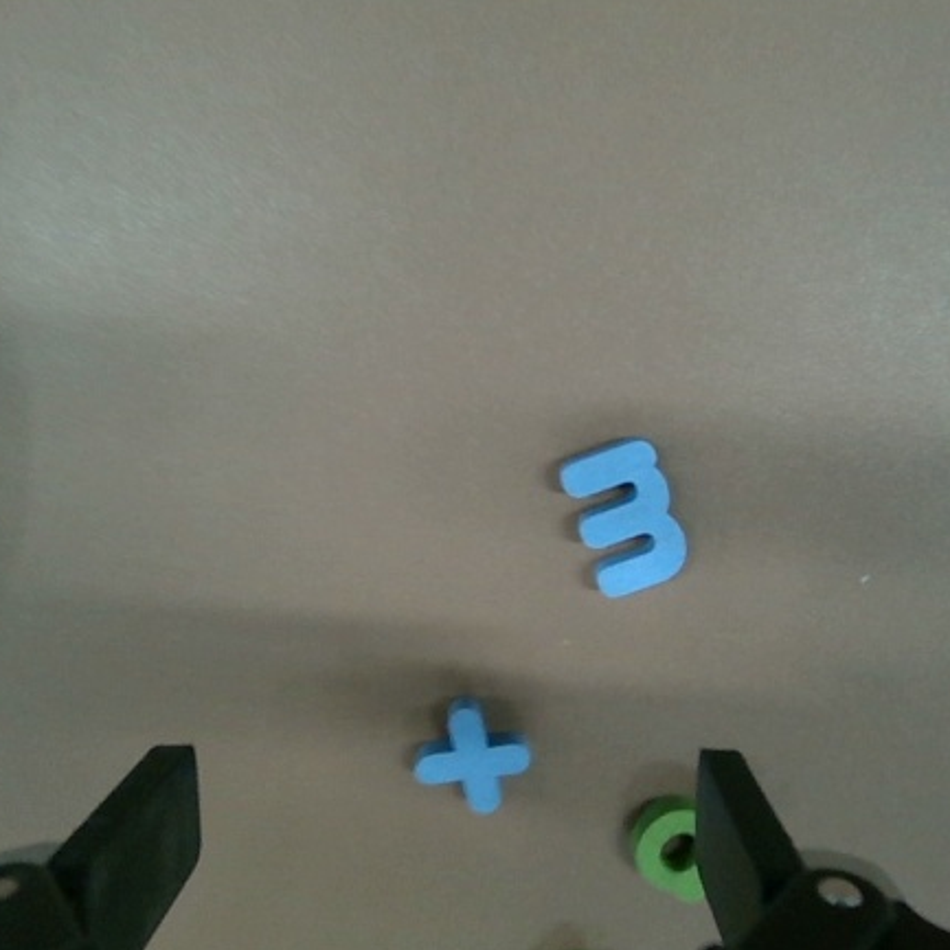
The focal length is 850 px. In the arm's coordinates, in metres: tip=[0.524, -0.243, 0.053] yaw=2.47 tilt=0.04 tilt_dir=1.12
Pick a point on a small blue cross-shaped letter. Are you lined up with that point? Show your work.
Small blue cross-shaped letter: at (477, 758)
Going straight down, the gripper lands at: (460, 683)
Offset right in the image ≈ 0.004 m
Offset up in the image ≈ -0.018 m
Image right, in the arm's axes = (cos(yaw), sin(yaw)) = (cos(2.47), sin(2.47)) = (-0.783, 0.622)
Image up, in the arm's axes = (-sin(yaw), cos(yaw)) = (-0.622, -0.783)
Move = offset right · image right + offset up · image up = 0.004 · (-0.783, 0.622) + (-0.018) · (-0.622, -0.783) = (0.008, 0.017) m
Goal = tip + move = (0.524, -0.243) + (0.008, 0.017) = (0.532, -0.226) m
Length of the move = √(0.008² + 0.017²) = 0.019 m
Lined up (within 0.02 m)? 0.019 < 0.02, so yes
